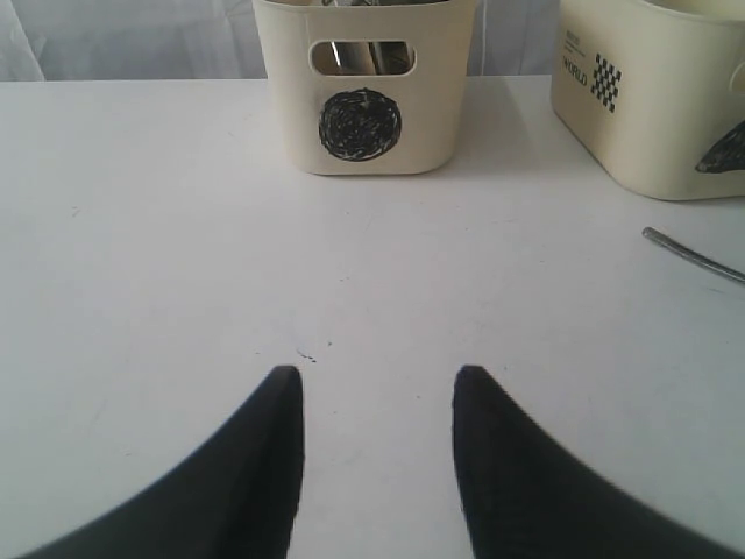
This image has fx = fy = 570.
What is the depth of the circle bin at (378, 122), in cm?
45.8
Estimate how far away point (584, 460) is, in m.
0.28
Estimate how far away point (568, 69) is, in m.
0.54
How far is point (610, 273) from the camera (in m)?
0.39
